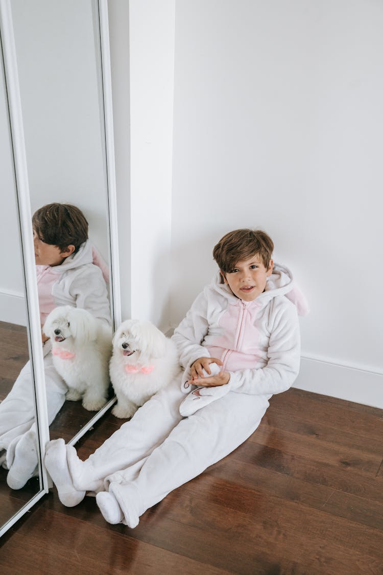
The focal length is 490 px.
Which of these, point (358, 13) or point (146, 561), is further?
point (358, 13)

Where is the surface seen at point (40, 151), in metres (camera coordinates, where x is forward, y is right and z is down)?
(1.26, -0.39, -0.35)

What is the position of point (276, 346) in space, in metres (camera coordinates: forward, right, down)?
(1.77, 0.30, 0.21)

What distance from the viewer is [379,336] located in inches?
73.6

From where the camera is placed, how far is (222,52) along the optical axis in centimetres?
180

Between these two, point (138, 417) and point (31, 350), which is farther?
point (138, 417)

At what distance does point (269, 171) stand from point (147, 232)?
515mm

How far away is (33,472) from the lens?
141 cm

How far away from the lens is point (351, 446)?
1.70m

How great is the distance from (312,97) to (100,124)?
29.3 inches

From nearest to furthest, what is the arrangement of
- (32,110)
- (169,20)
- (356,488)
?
(32,110) < (356,488) < (169,20)

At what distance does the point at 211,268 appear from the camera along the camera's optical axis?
207cm

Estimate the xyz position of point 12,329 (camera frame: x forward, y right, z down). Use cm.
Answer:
(126, -46, 11)

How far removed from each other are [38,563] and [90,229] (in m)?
0.94

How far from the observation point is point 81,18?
1.40m

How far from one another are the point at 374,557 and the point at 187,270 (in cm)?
124

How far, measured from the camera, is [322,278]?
6.19 feet

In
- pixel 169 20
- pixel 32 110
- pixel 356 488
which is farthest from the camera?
pixel 169 20

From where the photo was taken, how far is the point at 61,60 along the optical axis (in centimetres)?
132

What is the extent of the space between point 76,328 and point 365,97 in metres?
1.22

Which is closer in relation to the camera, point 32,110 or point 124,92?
point 32,110

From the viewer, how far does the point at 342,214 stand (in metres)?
1.80

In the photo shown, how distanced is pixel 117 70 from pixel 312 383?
1.38 meters
